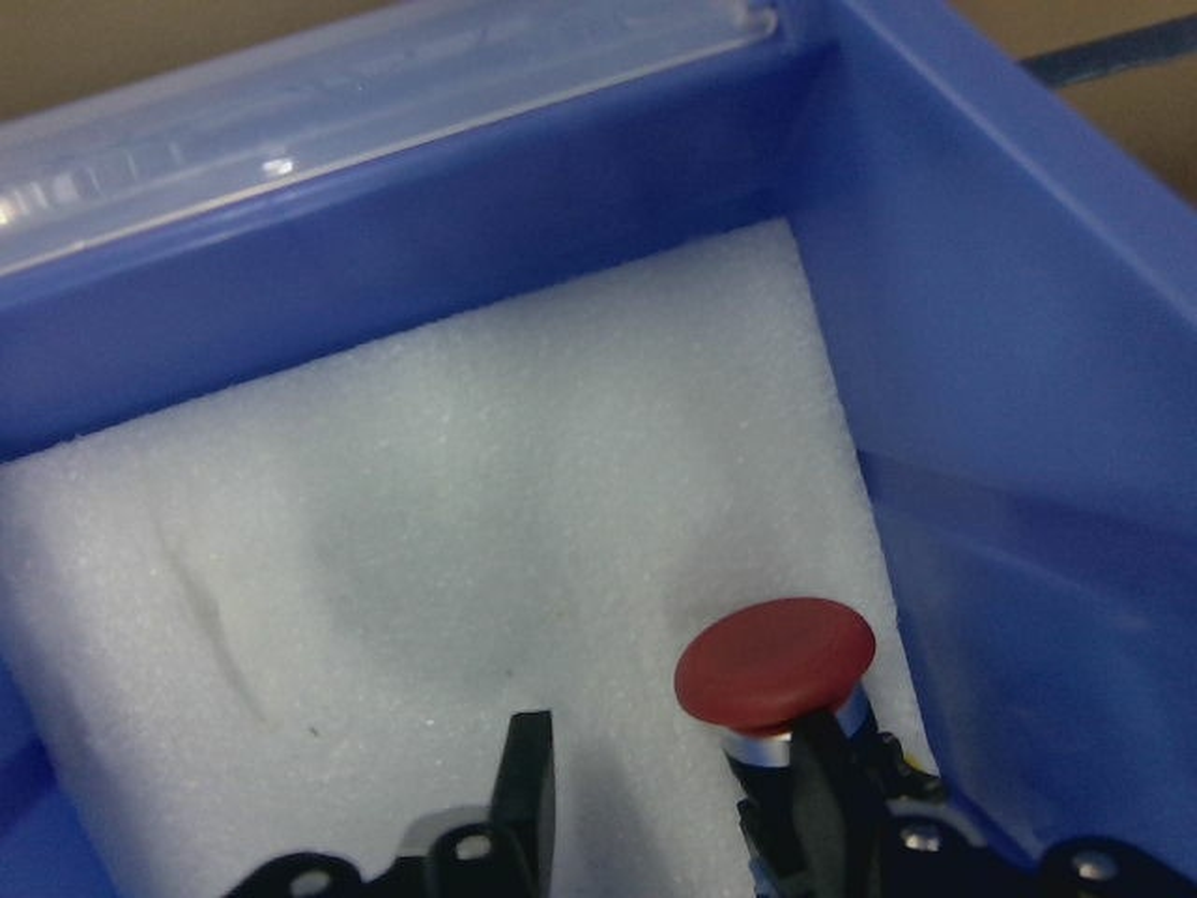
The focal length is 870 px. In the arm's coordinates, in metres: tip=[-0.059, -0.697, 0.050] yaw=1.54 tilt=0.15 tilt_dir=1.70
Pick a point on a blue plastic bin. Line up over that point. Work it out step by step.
Blue plastic bin: pixel (1003, 272)
Spot straight below the gripper: (645, 712)
Gap right in the image ~ 0.035 m
Gap up in the image ~ 0.084 m
Image right, in the arm's axes = (cos(yaw), sin(yaw)) = (cos(1.54), sin(1.54)) = (0.031, 1.000)
Image up, in the arm's axes = (-sin(yaw), cos(yaw)) = (-1.000, 0.031)
Move = gap right * image right + gap up * image up = 0.035 * (0.031, 1.000) + 0.084 * (-1.000, 0.031) = (-0.083, 0.038) m
Goal = tip + move = (-0.059, -0.697) + (-0.083, 0.038) = (-0.142, -0.659) m
Distance to move = sqrt((-0.083)**2 + 0.038**2) = 0.091 m
Lined up to begin with (within 0.02 m)? 0.091 >= 0.02, so no
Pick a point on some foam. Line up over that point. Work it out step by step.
Foam: pixel (292, 588)
Spot straight below the gripper: (645, 712)
Gap right in the image ~ -0.071 m
Gap up in the image ~ 0.031 m
Image right, in the arm's axes = (cos(yaw), sin(yaw)) = (cos(1.54), sin(1.54)) = (0.031, 1.000)
Image up, in the arm's axes = (-sin(yaw), cos(yaw)) = (-1.000, 0.031)
Move = gap right * image right + gap up * image up = -0.071 * (0.031, 1.000) + 0.031 * (-1.000, 0.031) = (-0.033, -0.070) m
Goal = tip + move = (-0.059, -0.697) + (-0.033, -0.070) = (-0.092, -0.767) m
Distance to move = sqrt((-0.033)**2 + (-0.070)**2) = 0.077 m
Lined up to begin with (within 0.02 m)? 0.077 >= 0.02, so no
